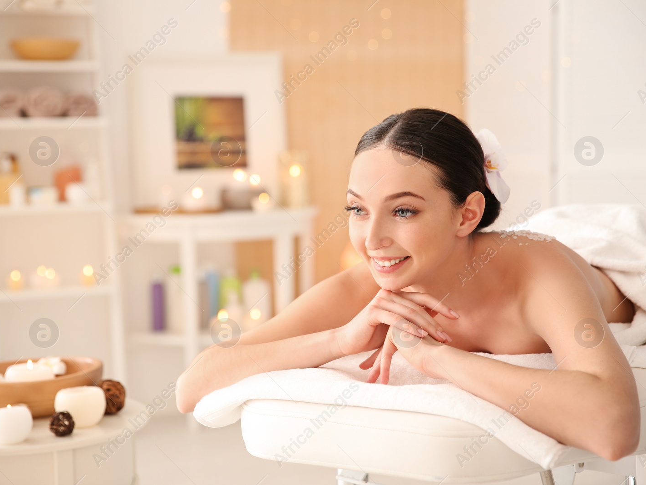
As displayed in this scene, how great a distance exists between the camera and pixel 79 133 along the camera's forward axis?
2856 mm

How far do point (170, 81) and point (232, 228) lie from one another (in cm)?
75

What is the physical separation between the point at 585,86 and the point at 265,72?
55.3 inches

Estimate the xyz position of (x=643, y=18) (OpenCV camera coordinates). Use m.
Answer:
(1.23, -0.85, 2.58)

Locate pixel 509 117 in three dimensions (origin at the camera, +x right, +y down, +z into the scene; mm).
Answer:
(916, -613, 3302)

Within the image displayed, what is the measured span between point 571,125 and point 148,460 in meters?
2.20

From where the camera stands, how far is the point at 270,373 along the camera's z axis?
110 centimetres

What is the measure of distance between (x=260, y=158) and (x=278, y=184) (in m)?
0.15

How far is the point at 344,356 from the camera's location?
4.07 ft

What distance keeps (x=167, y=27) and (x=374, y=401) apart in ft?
8.33

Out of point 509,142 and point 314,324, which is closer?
point 314,324

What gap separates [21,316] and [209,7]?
162 centimetres

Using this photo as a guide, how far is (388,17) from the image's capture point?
3.41m

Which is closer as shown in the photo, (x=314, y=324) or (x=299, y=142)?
(x=314, y=324)

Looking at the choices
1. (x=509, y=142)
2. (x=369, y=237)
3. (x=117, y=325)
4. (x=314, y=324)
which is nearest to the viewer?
(x=369, y=237)

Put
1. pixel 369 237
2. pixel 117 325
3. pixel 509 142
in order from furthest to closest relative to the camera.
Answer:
pixel 509 142
pixel 117 325
pixel 369 237

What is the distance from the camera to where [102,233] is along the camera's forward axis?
2962 millimetres

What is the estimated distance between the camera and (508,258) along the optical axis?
1.19 m

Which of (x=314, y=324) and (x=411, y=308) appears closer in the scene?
(x=411, y=308)

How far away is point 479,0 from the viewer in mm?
3500

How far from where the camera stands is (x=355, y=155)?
116cm

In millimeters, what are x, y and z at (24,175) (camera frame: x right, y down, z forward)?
(-1256, -283, 2813)

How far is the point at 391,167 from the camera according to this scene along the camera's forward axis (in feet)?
3.47
